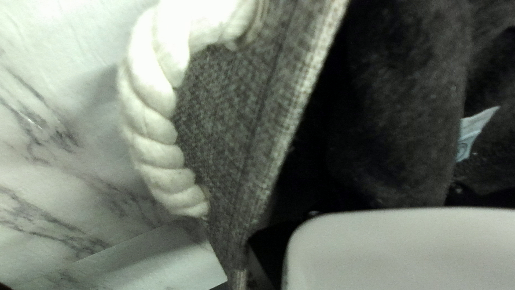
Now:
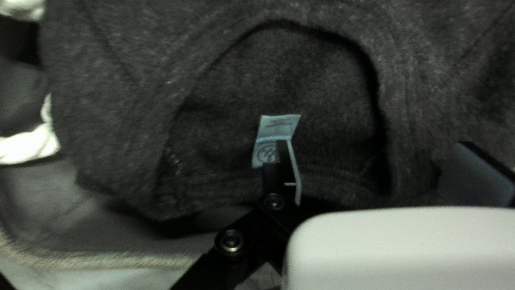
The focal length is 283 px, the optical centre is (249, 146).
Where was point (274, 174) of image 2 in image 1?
on the gripper
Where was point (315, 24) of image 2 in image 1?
out of view
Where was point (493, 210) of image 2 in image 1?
on the gripper
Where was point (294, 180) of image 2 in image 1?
on the gripper
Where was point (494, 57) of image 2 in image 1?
out of view
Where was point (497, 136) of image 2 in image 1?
out of view
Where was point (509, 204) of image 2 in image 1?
on the gripper
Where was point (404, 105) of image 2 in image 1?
out of view
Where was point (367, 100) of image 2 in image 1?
out of view
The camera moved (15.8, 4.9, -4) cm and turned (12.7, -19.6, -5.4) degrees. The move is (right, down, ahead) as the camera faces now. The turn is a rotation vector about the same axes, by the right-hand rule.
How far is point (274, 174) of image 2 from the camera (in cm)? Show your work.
Same point in image 1: it moves with the camera, so can't triangulate
Depth ≈ 12.9 cm
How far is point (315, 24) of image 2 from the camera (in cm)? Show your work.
Same point in image 1: out of view, so can't triangulate
Depth ≈ 14.3 cm
